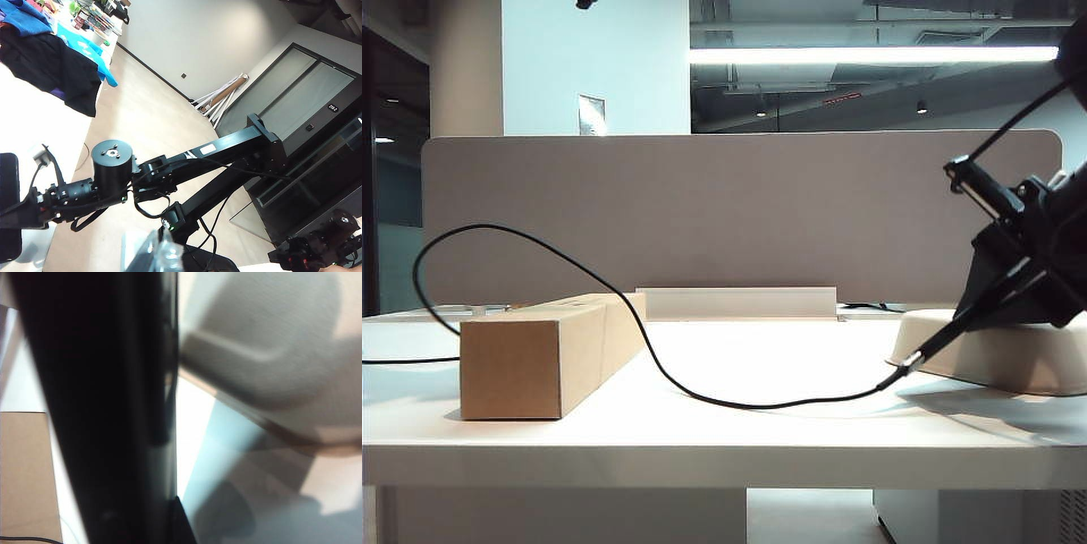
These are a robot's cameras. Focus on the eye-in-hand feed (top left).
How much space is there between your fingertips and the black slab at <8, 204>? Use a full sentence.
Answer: Measured from the fingertips, the black slab at <8, 204> is 0.426 meters away.
